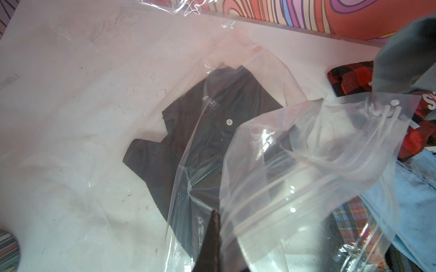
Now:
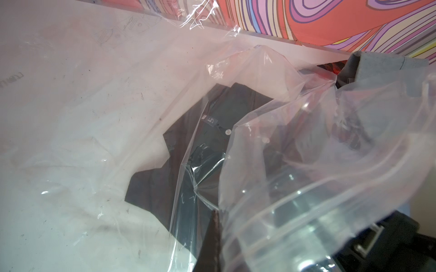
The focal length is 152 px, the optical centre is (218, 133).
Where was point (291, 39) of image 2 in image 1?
[328, 32]
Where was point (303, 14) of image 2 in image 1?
[345, 3]
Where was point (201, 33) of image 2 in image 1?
[228, 27]
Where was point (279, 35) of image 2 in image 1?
[314, 28]
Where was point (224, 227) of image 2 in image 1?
on the gripper
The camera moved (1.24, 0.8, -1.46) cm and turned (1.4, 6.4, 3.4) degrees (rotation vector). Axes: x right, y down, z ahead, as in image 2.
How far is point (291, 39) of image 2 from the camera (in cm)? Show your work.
In image 1: (328, 32)
Lens distortion: small, but non-square pixels can throw off triangulation
Depth ≈ 49.4 cm
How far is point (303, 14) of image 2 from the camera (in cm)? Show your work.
In image 1: (345, 3)
Lens distortion: small, but non-square pixels can throw off triangulation
Depth ≈ 42.8 cm
